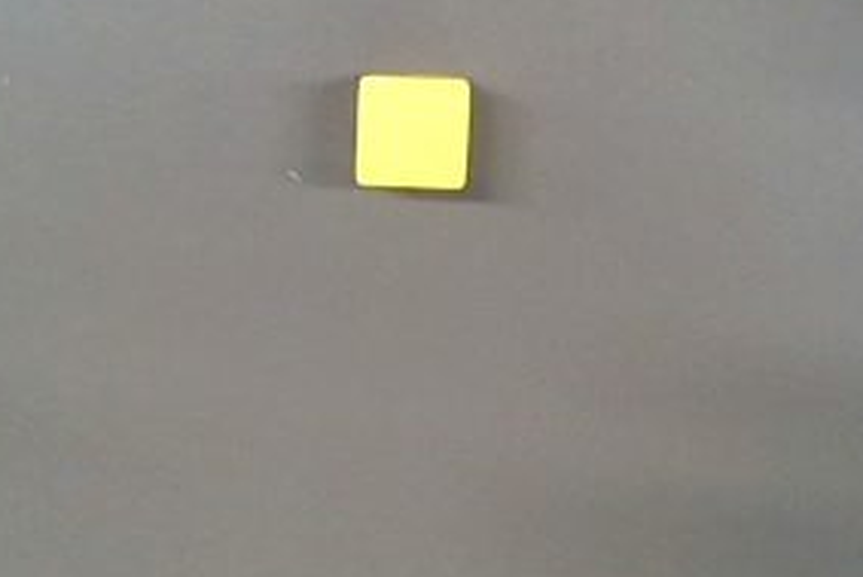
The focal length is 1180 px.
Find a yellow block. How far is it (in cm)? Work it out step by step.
Location: (416, 117)
Opposite edges: (411, 189), (416, 73)
Span in pixels = sqrt((416 - 411)**2 + (189 - 73)**2) = 116 px
True span ~ 5.2 cm
Depth = focal length * true span / span in pixels = 1180 * 5.2 / 116 = 52.9 cm
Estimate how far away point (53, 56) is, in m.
0.579
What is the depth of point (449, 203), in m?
0.583
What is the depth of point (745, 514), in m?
0.601
